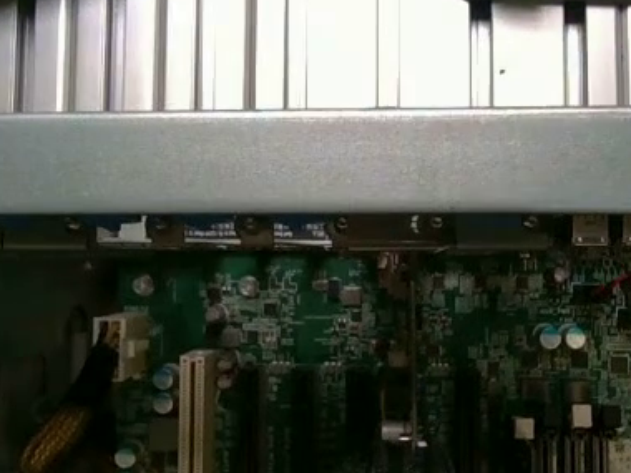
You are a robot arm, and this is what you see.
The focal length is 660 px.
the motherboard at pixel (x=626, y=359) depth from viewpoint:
23.9cm.
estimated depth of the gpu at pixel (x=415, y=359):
24.6cm.
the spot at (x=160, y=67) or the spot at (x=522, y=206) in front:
The spot at (x=522, y=206).
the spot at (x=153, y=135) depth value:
10.5cm.
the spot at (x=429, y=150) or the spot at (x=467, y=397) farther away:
The spot at (x=467, y=397).
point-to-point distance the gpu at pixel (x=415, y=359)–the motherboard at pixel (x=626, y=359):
7.9cm.
